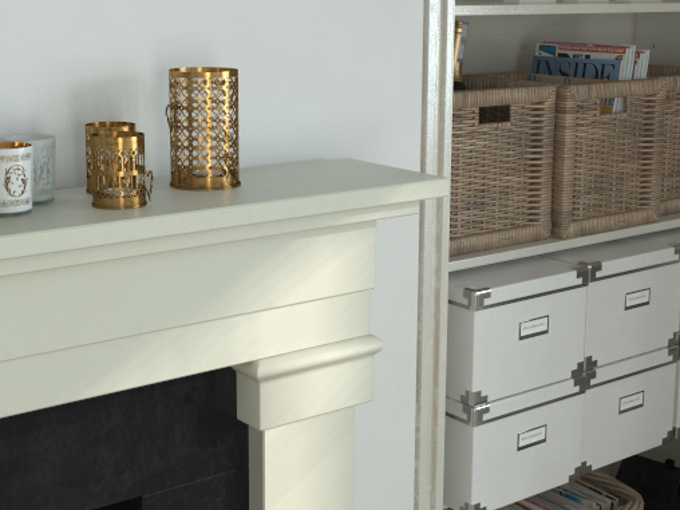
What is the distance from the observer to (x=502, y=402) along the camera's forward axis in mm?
1931

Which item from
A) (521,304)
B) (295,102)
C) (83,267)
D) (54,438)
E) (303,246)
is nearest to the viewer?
(83,267)

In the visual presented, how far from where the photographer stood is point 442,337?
1.86 meters

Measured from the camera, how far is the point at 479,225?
1.99 meters

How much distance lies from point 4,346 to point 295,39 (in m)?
0.60

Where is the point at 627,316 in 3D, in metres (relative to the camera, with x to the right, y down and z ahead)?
(0.51, 0.11, 2.11)

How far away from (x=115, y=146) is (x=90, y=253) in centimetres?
12

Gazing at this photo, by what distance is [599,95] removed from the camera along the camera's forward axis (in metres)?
2.07

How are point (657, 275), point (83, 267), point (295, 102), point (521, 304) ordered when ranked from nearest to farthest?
point (83, 267) < point (295, 102) < point (521, 304) < point (657, 275)

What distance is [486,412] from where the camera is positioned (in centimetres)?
191

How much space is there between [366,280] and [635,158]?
87cm

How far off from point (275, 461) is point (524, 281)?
593 mm

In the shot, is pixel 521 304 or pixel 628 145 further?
pixel 628 145

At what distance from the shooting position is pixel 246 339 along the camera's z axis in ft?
4.70

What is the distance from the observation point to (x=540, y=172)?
205 centimetres

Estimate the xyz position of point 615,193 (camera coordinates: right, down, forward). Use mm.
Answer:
(502, -113, 2161)

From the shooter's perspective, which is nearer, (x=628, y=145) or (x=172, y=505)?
(x=172, y=505)

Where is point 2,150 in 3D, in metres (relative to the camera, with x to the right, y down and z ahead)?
(-0.35, -0.11, 1.21)

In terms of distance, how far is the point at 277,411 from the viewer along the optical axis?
1.47 m

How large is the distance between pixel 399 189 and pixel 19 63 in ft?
1.55

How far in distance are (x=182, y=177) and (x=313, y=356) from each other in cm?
28

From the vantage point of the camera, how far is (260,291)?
142 centimetres

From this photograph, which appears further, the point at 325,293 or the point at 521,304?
the point at 521,304
